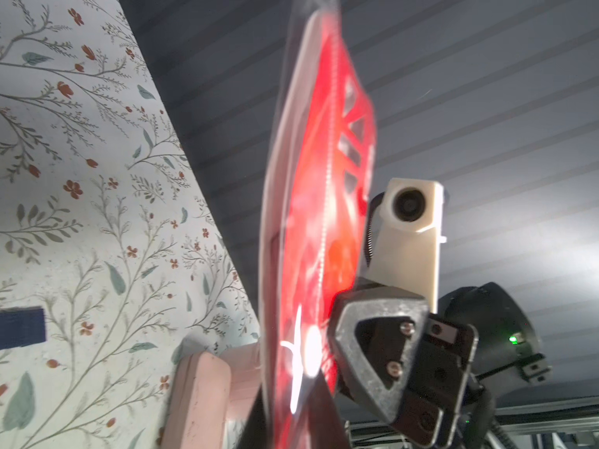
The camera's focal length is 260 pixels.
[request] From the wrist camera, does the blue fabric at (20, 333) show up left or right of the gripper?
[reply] left
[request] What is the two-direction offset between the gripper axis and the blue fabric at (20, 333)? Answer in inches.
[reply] 7.6 left, 2.2 down
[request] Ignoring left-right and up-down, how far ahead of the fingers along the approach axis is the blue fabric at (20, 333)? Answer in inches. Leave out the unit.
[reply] 3.1
